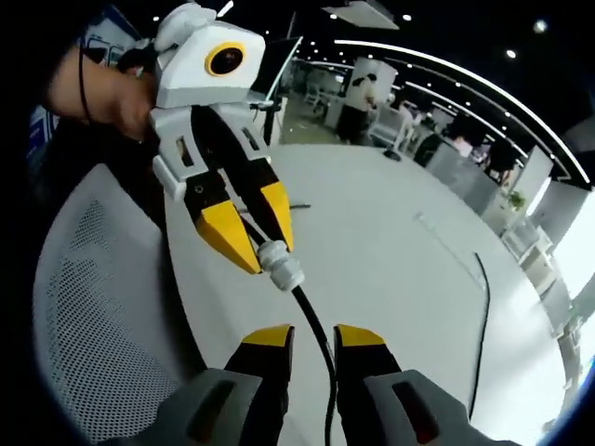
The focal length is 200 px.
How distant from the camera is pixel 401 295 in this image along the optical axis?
298mm

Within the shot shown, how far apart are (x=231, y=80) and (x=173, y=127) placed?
0.173 ft

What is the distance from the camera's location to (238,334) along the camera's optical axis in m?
0.200

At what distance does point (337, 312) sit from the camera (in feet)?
0.831

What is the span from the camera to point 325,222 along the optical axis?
38.6 centimetres

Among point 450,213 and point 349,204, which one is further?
point 450,213

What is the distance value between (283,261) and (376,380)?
7.5 cm

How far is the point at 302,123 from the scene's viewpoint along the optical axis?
11.909 feet

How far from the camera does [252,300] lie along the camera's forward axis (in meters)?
0.238

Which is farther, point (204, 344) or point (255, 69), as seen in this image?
point (204, 344)

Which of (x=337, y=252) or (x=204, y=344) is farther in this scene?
(x=337, y=252)

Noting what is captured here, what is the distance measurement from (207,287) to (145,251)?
0.118m

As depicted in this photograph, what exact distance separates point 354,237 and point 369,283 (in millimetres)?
105

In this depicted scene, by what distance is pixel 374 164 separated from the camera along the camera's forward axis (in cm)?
71.5

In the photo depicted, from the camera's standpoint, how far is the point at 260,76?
493 millimetres

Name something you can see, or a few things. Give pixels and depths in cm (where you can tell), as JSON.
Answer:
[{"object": "cable", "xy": [324, 349]}, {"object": "gland", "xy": [279, 266], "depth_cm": 10.3}]

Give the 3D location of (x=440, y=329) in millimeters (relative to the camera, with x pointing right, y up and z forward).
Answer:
(237, -174, 257)

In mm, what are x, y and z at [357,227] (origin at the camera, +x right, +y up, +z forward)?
(106, 8, 399)
